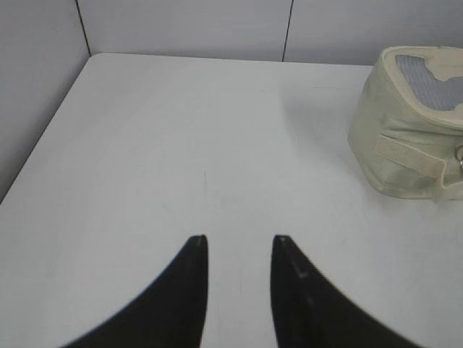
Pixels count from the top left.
Let me know the depth of the bag at <406, 137>. Reply in plain English. -> The bag at <406, 137> is at a depth of 401 millimetres.
How far to the left or right of where the gripper is pointing is the bag at <406, 137>? Reply in plain English. -> The off-center distance of the bag at <406, 137> from the gripper centerline is 189 millimetres to the right.
